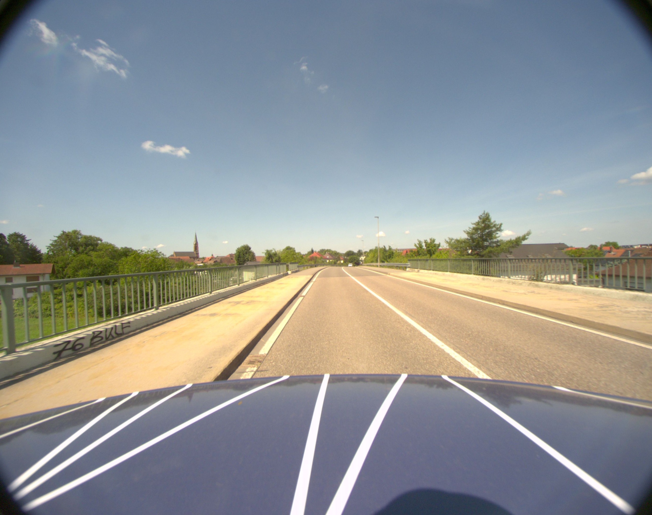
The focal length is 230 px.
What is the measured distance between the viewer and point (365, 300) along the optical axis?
8.71 metres

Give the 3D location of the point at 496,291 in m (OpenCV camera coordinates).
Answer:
(6.74, 1.23, 9.10)

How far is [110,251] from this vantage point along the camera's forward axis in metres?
78.8

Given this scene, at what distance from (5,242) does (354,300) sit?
390 ft

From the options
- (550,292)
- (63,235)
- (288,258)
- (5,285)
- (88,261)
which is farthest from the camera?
(63,235)

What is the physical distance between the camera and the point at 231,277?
963 cm

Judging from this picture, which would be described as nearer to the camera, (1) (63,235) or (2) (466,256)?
(2) (466,256)

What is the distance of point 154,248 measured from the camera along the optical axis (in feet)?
145

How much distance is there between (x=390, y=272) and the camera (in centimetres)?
2130

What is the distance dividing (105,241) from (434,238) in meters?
101

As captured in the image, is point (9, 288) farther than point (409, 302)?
Yes

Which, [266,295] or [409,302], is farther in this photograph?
[266,295]

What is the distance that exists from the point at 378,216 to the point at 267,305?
3111 centimetres

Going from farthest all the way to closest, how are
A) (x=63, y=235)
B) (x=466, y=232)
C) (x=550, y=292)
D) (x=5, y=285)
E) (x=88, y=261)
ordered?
(x=63, y=235), (x=88, y=261), (x=5, y=285), (x=466, y=232), (x=550, y=292)

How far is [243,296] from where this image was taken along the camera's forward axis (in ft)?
31.2

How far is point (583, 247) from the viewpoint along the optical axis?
6727 centimetres

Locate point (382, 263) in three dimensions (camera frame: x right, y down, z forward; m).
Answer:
(8.26, 0.53, 34.20)

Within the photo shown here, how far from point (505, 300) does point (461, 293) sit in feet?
5.54

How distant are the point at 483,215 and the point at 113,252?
103445mm

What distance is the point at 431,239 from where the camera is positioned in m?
31.8

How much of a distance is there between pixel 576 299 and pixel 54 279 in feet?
374

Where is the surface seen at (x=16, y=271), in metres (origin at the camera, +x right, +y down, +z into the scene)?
(-73.84, 2.72, 54.47)

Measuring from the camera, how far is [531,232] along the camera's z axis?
16696 millimetres
